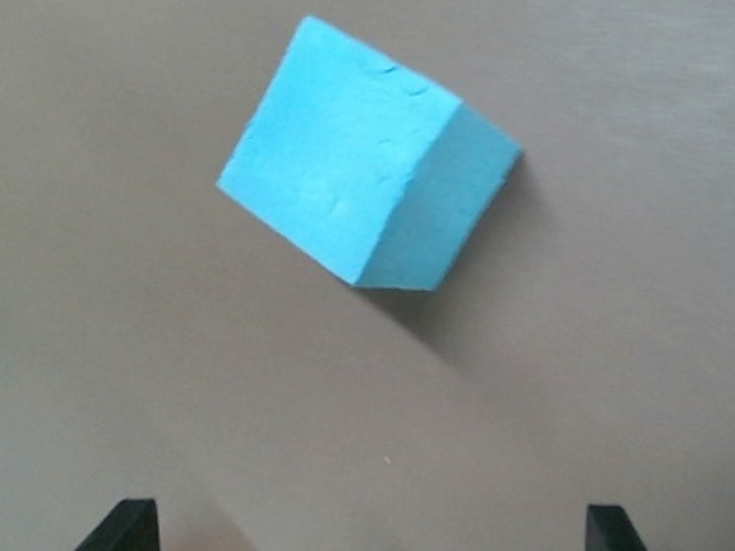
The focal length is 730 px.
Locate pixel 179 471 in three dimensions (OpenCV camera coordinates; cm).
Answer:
(-7.7, 8.0, 30.7)

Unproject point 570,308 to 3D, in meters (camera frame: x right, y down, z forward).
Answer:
(0.066, 0.011, 0.233)

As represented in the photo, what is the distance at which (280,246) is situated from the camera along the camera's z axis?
0.947 ft

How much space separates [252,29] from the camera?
30.0cm

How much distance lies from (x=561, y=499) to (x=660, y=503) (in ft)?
0.102

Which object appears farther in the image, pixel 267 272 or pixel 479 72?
pixel 267 272

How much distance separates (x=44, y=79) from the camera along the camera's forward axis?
358mm

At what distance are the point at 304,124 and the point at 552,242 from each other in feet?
0.293

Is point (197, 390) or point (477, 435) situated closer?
point (477, 435)

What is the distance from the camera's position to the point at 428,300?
0.844 feet

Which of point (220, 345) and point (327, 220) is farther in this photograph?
point (220, 345)

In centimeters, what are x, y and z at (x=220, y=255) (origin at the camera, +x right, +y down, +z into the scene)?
(-5.9, -0.8, 30.2)

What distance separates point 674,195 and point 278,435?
16.9 centimetres

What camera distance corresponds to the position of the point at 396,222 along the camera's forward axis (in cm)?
20.5

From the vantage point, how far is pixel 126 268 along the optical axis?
326 mm

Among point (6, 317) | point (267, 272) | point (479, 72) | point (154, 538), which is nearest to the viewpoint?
point (154, 538)

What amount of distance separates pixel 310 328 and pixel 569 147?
0.117 metres

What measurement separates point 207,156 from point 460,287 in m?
0.126

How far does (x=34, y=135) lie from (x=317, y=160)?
21.0 cm

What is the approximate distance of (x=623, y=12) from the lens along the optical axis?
22.9 centimetres

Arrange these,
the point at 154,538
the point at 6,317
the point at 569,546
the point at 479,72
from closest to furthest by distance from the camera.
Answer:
the point at 154,538 → the point at 569,546 → the point at 479,72 → the point at 6,317

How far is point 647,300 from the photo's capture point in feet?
0.726

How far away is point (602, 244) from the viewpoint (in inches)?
9.02
